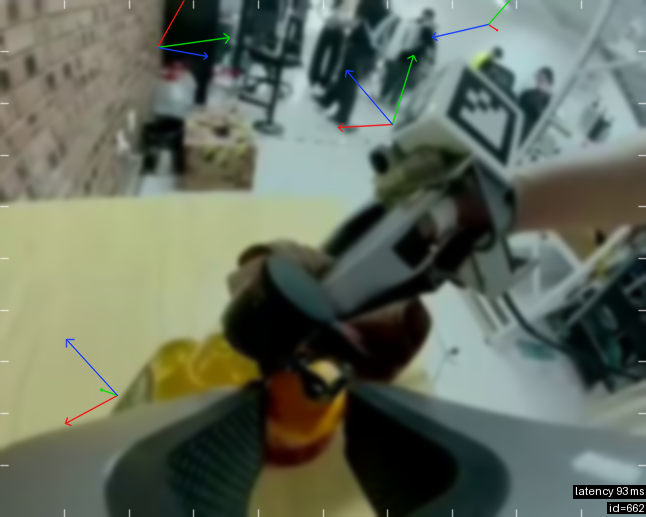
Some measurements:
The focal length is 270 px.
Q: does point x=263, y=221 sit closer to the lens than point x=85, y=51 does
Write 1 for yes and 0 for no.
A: 1
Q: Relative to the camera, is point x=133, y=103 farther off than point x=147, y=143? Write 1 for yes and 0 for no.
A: 0
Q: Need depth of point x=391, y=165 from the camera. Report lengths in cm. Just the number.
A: 19.1
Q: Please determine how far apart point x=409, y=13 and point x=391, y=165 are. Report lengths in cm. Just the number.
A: 435.1
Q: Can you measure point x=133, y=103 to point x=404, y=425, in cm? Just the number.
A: 162.1
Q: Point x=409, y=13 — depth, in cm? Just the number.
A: 287.3
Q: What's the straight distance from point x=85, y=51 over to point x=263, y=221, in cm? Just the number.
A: 84.3
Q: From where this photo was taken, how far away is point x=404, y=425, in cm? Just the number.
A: 7.9
